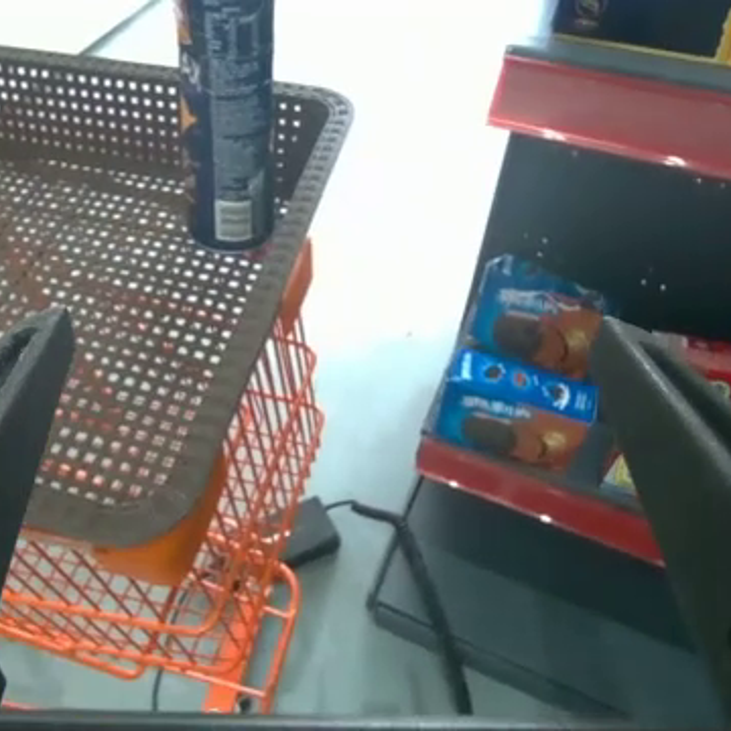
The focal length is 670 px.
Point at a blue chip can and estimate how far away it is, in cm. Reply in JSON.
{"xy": [240, 191], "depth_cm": 43.7}
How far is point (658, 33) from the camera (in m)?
0.364
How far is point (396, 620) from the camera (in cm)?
100.3
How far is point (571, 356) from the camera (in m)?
0.696
